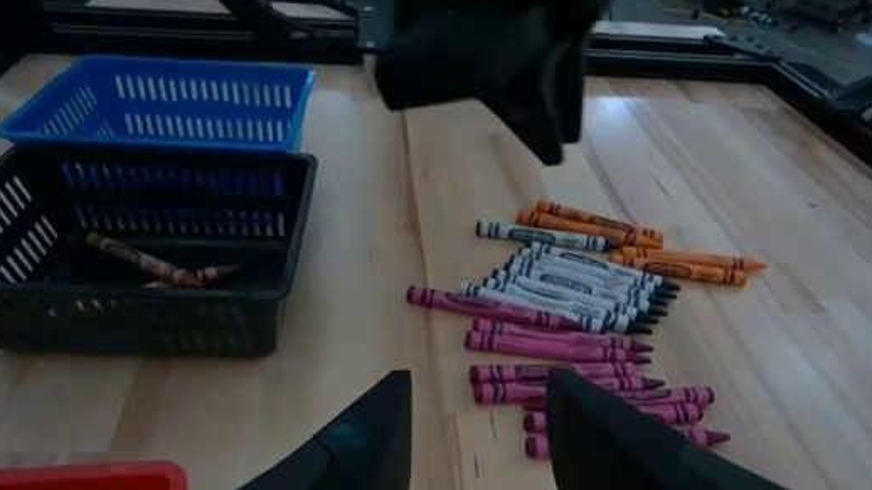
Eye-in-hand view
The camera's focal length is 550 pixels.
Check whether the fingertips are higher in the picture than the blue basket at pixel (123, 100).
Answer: No.
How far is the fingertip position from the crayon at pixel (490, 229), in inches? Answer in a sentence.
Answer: The Euclidean distance from the gripper fingertips to the crayon at pixel (490, 229) is 9.4 in.
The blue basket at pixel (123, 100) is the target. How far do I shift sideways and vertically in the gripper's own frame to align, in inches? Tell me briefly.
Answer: The gripper should go 8.6 in left and 2.1 in up.
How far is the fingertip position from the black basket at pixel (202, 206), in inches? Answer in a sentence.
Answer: The Euclidean distance from the gripper fingertips to the black basket at pixel (202, 206) is 9.5 in.
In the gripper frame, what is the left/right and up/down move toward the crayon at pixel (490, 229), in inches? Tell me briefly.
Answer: It's 1.1 in right and 0.9 in down.
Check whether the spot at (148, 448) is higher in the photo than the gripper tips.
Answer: No.
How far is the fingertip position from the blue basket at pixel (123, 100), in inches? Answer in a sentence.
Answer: The Euclidean distance from the gripper fingertips to the blue basket at pixel (123, 100) is 14.7 in.
